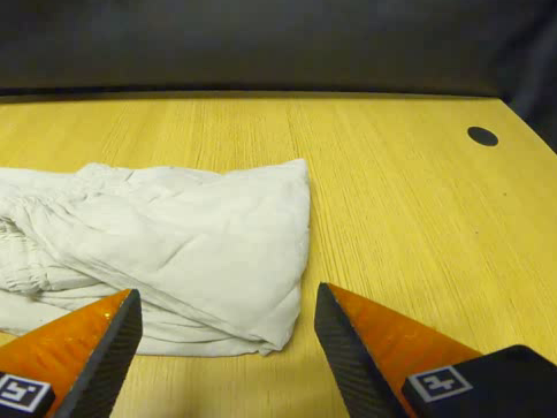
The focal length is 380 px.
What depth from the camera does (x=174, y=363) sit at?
265mm

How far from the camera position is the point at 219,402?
0.248 metres

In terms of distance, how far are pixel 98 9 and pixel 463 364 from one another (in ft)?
1.757

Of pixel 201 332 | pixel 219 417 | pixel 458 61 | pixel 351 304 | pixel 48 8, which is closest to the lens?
pixel 351 304

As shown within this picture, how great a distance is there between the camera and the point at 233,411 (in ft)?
0.799

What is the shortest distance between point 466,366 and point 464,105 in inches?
25.89

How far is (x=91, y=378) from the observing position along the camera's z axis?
90 mm

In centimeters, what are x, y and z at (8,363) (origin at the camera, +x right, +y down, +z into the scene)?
(-7.8, 6.1, 8.4)

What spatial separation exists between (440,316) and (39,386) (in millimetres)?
331

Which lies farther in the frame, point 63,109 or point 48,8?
point 63,109

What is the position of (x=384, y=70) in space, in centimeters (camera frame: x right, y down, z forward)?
(17.5, -23.5, 53.0)

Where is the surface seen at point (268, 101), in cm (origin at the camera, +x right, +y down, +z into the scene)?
(-1.3, -18.8, 55.7)

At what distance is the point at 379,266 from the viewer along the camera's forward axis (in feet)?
1.169

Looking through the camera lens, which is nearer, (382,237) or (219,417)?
(219,417)

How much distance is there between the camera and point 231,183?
0.372 m

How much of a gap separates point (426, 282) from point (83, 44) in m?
0.546

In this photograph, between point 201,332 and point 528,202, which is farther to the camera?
point 528,202

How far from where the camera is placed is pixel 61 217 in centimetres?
32.5

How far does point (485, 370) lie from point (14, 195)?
0.450 meters

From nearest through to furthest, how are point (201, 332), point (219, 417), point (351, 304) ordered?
point (351, 304), point (219, 417), point (201, 332)

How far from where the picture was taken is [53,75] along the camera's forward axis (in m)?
0.453

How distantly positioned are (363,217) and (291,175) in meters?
0.097

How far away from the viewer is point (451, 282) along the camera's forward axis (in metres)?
0.347
